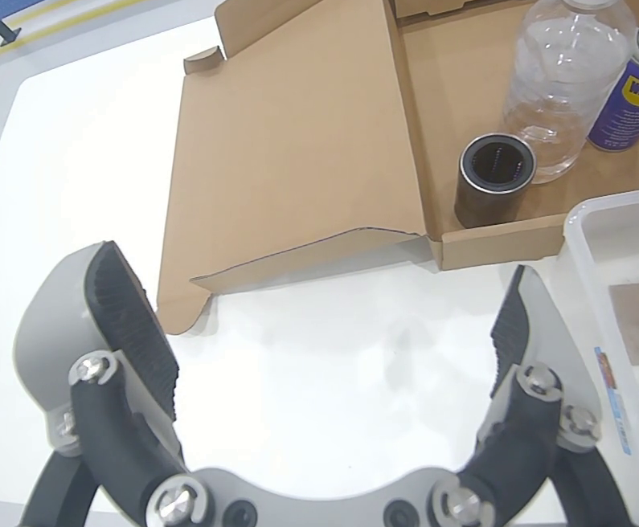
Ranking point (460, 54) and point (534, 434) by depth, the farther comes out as point (460, 54).
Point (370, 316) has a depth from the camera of 327 mm.
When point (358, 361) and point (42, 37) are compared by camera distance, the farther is point (42, 37).
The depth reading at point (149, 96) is 503 mm.
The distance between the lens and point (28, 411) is 388 mm.
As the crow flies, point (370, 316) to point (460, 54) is 290 mm.
